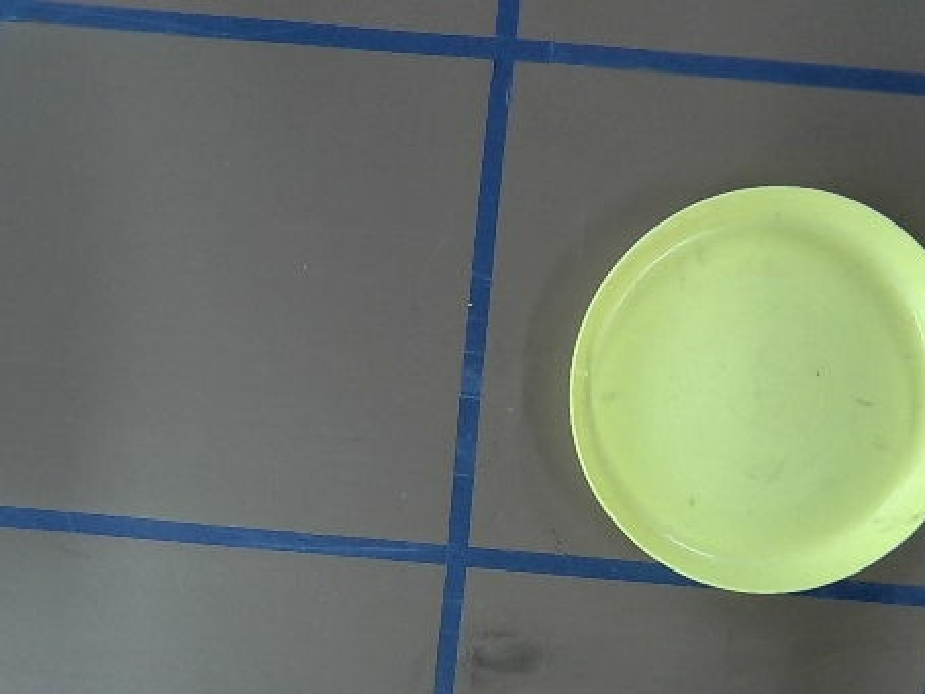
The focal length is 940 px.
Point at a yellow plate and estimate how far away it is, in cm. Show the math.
Position in the image: (770, 390)
Endpoints: (771, 186), (771, 592)
Span in pixels = 592 - 186 = 406 px
Actual span ≈ 18.7 cm
Distance = focal length · actual span / span in pixels = 940 · 18.7 / 406 = 43.3 cm
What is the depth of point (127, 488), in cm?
45.7
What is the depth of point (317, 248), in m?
0.446
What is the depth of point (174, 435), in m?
0.454
